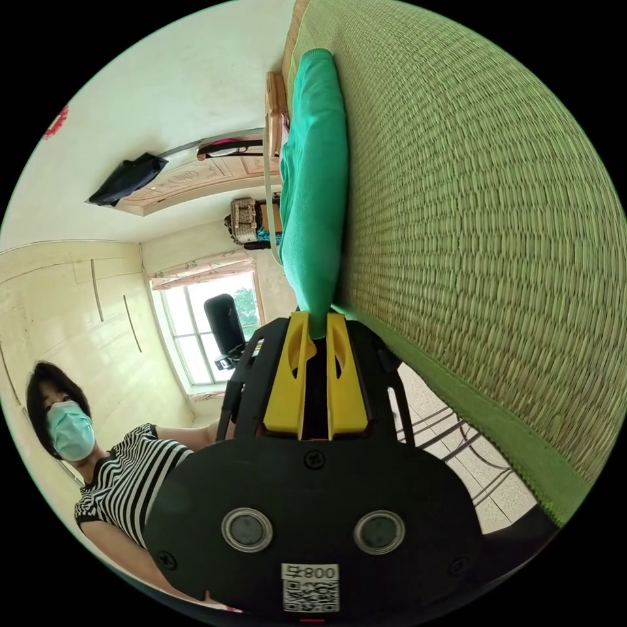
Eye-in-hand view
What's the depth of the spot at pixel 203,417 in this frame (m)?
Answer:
3.682
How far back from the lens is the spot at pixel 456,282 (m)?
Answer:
0.064
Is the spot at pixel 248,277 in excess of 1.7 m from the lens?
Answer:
yep
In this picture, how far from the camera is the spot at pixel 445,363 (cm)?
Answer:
7.3
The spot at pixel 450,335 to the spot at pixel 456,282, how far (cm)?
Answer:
2.4
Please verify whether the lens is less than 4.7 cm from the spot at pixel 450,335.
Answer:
nope
